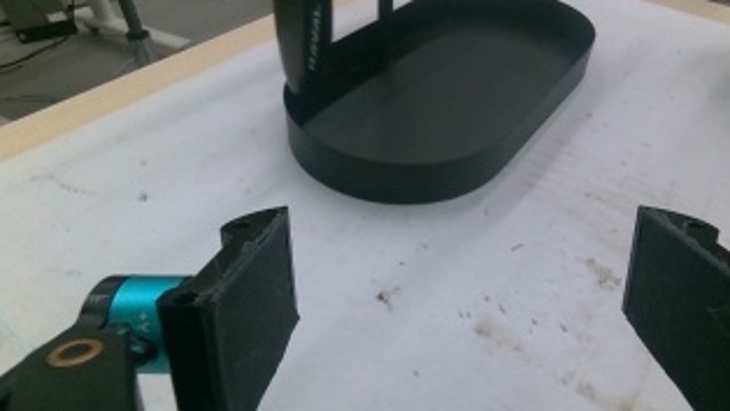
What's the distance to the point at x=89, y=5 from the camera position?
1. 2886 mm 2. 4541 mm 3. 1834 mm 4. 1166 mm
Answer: 3
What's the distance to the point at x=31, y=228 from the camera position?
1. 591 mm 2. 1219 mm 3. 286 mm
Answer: 3
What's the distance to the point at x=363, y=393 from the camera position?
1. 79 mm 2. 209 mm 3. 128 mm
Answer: 2
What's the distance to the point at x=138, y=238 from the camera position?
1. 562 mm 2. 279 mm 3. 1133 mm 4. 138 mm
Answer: 2
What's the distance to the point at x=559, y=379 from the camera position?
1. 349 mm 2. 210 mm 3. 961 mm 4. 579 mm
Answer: 2
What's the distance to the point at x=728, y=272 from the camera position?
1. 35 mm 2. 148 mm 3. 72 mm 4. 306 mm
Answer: 3
